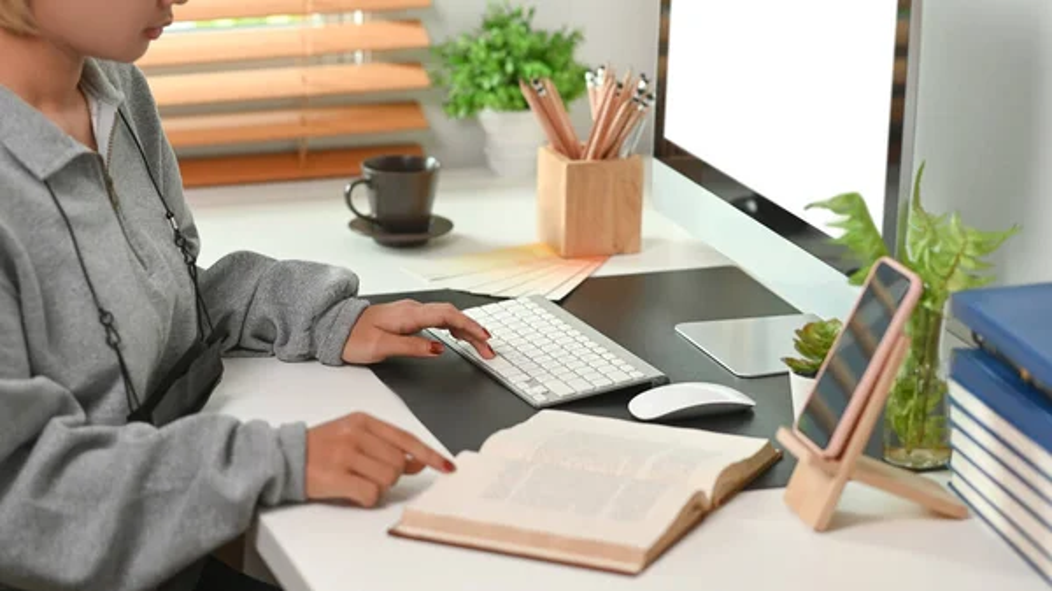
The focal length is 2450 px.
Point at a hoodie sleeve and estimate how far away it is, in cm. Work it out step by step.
Location: (256, 277)
Edge pixels: (123, 71), (330, 362)
Apparent size = sqrt((330 - 123)^2 + (362 - 71)^2) = 357 px
Physical size ≈ 32.3 cm
Depth = focal length * physical size / apparent size = 2450 * 32.3 / 357 = 221.7 cm
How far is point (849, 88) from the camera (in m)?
2.111
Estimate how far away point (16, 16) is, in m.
1.986
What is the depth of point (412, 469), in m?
1.903
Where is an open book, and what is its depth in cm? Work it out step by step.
Location: (584, 488)
Edge pixels: (402, 516), (777, 456)
Apparent size = sqrt((777 - 402)^2 + (516 - 456)^2) = 380 px
Physical size ≈ 29.0 cm
Depth = focal length * physical size / apparent size = 2450 * 29.0 / 380 = 187.0 cm
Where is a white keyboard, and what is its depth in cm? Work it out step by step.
Location: (549, 353)
Edge pixels: (432, 328), (667, 381)
Apparent size = sqrt((667 - 432)^2 + (381 - 328)^2) = 241 px
Physical size ≈ 21.7 cm
Depth = focal length * physical size / apparent size = 2450 * 21.7 / 241 = 220.6 cm
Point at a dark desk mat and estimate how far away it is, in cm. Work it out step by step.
Location: (628, 327)
Edge pixels: (386, 383), (793, 313)
Apparent size = sqrt((793 - 386)^2 + (383 - 313)^2) = 413 px
Physical size ≈ 37.9 cm
Depth = focal length * physical size / apparent size = 2450 * 37.9 / 413 = 224.8 cm
